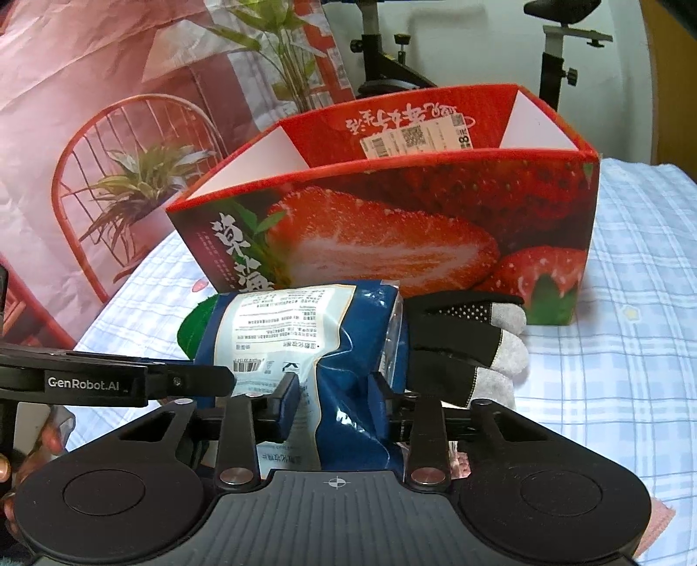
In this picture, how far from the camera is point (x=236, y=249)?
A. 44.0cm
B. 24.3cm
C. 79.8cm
B.
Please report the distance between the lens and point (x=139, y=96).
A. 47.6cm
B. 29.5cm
A.
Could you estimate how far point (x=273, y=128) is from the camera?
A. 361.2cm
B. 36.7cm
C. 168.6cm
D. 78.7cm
B.
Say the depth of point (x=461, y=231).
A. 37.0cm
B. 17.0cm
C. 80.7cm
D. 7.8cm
B.
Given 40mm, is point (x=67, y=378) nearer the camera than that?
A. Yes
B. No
B.
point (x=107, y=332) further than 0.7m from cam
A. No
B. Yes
A.
